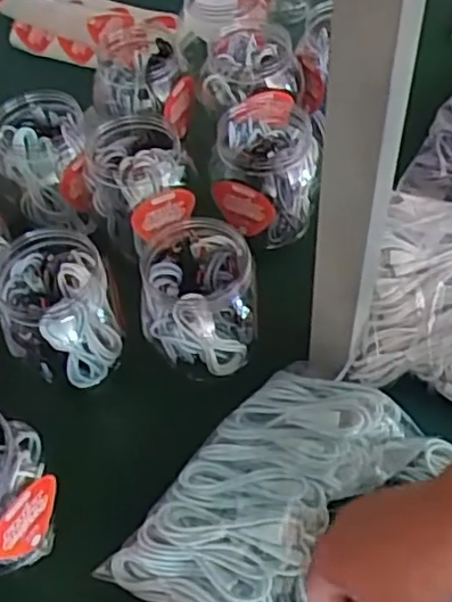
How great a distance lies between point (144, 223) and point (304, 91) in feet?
0.89

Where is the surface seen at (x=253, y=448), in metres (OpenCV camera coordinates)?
(0.023, 0.123, 0.568)

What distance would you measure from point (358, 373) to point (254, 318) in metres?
0.11

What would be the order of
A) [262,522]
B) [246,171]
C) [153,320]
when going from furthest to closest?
[246,171], [153,320], [262,522]

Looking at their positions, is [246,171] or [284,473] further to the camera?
[246,171]

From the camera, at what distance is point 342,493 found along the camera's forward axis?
1.822ft

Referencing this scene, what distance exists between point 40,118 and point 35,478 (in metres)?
0.42

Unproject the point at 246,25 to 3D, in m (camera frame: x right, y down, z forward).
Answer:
(0.025, -0.332, 0.830)

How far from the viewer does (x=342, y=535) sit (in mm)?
428

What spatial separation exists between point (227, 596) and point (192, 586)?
3.0 centimetres

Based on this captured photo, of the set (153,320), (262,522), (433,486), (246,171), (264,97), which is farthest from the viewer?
(264,97)

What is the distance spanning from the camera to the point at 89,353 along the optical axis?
623mm

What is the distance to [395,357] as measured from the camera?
626 mm

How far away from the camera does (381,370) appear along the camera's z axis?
0.63 m

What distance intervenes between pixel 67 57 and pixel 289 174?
481mm

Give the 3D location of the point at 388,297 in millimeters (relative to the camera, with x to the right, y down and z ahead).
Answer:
(155, -3, 651)

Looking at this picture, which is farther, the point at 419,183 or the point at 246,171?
the point at 419,183

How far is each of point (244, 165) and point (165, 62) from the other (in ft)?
0.65

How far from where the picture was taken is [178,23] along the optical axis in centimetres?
99.1

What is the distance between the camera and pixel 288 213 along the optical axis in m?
0.71

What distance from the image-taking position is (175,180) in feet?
2.30

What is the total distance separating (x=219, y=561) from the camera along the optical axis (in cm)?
51.1

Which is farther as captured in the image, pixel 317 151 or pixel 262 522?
pixel 317 151
